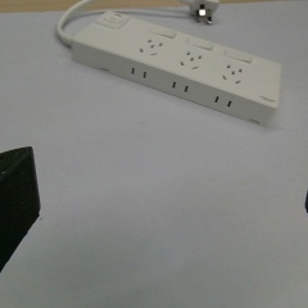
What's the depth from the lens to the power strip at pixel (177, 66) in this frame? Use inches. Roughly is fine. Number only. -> 11
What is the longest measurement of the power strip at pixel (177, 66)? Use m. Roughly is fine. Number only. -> 0.21
